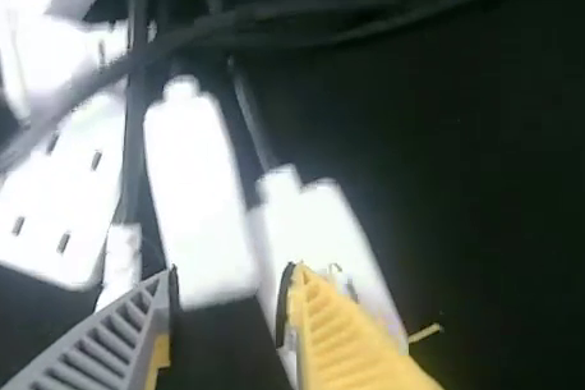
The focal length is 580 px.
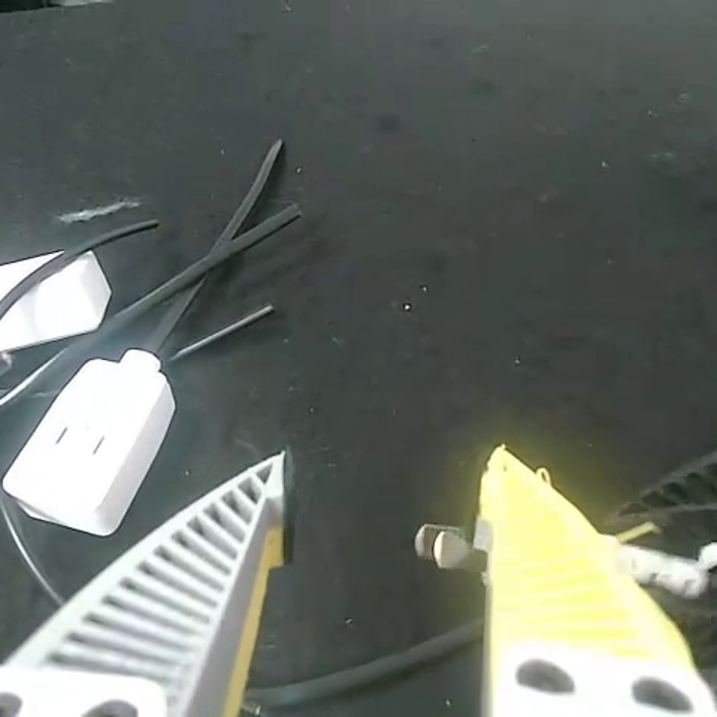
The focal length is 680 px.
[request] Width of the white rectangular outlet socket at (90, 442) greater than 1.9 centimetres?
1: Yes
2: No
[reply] 1
